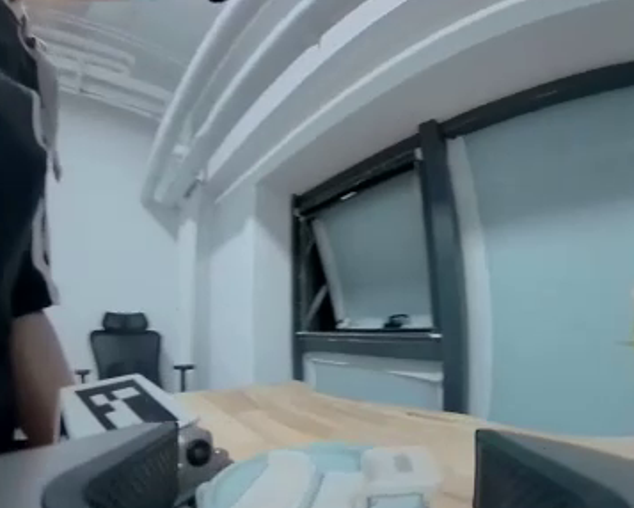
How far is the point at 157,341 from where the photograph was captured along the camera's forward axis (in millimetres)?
1713

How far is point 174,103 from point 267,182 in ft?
2.089

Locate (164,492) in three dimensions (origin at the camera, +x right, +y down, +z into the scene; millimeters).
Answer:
(-49, 72, 57)

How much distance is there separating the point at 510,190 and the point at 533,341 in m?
0.541

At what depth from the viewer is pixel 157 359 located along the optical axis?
164.9 cm

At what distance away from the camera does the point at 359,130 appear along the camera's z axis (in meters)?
1.138

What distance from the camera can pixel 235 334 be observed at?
1.486 metres

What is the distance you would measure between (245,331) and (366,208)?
3.047 ft

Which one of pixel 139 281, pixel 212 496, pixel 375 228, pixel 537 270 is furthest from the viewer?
pixel 139 281

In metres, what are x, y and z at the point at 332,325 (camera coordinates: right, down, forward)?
(0.101, 0.451, 1.642)

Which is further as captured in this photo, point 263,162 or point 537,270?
point 263,162

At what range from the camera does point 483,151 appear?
3.157ft

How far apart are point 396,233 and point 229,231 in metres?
1.078

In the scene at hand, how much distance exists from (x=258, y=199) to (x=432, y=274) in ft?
3.445

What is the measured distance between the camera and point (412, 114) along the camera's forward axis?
1023 mm

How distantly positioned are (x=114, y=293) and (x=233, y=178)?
4.163ft

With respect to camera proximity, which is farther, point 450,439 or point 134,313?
point 134,313

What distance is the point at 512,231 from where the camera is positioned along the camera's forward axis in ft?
2.744

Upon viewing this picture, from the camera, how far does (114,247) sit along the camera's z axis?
1.869m

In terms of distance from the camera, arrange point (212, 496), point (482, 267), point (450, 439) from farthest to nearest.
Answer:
point (482, 267)
point (450, 439)
point (212, 496)

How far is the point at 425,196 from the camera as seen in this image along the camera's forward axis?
1038 mm

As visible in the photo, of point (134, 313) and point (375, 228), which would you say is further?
point (134, 313)

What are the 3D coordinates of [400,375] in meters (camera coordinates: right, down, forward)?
(0.361, 0.513, 1.038)
